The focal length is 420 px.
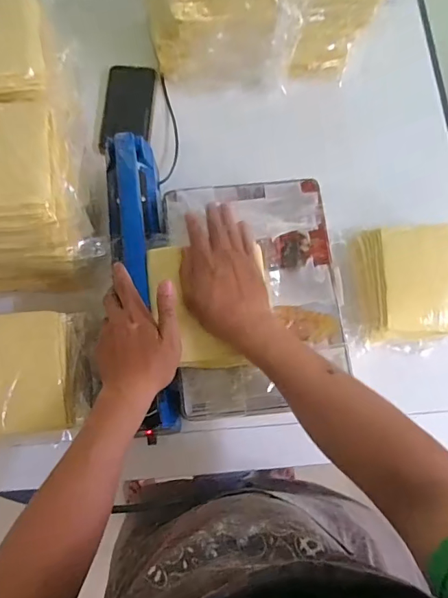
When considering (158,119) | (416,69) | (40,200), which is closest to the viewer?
(40,200)

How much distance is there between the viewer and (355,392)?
0.400m

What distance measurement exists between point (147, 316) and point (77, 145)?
24.2cm

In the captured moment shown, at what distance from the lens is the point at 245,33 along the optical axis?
0.647 metres

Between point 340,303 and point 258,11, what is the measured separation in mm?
413

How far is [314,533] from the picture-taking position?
42.1 cm

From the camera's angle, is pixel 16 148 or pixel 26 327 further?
pixel 26 327

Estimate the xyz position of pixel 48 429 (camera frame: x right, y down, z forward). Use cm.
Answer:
(-20.5, 15.4, 47.3)

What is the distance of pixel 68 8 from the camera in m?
0.702

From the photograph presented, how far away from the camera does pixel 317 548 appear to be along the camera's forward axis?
0.350 metres

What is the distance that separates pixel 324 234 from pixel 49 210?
1.106ft

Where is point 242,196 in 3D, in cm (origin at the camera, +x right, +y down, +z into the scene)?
(2.4, -13.2, 58.6)

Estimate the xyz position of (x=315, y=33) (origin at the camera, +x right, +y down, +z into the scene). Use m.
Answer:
(0.139, -0.403, 0.702)

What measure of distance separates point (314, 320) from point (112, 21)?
60.1 cm

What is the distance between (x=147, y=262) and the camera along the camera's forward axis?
1.679 ft

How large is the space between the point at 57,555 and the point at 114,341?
8.07 inches

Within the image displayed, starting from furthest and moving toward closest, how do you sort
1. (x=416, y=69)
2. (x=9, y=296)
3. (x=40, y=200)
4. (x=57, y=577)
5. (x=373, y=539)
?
(x=416, y=69)
(x=9, y=296)
(x=373, y=539)
(x=40, y=200)
(x=57, y=577)

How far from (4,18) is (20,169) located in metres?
0.231

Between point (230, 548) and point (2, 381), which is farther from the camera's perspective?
point (2, 381)

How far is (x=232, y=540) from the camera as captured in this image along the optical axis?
35.5cm

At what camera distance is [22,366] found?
482mm

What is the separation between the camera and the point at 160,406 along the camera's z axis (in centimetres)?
49.3

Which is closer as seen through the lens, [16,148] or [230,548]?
[230,548]
